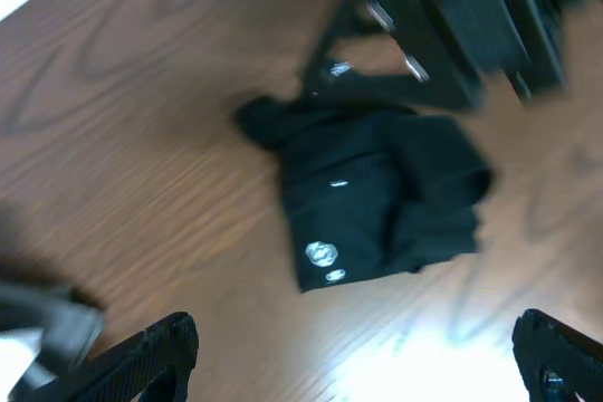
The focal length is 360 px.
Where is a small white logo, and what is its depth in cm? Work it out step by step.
Location: (321, 251)
Edge pixels: (306, 251), (336, 257)
Apparent size = sqrt((336 - 306)**2 + (257 - 251)**2) = 31 px
Physical size ~ 2.6 cm
Distance from the camera = focal length * physical size / apparent size = 360 * 2.6 / 31 = 30.2 cm
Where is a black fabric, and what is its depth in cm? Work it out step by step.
Location: (388, 176)
Edge pixels: (282, 194), (483, 160)
Apparent size = sqrt((483 - 282)**2 + (194 - 160)**2) = 204 px
Physical size ~ 17.1 cm
Distance from the camera = focal length * physical size / apparent size = 360 * 17.1 / 204 = 30.2 cm
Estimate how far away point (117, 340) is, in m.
0.348
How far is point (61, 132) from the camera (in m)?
0.372
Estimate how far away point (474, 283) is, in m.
0.372
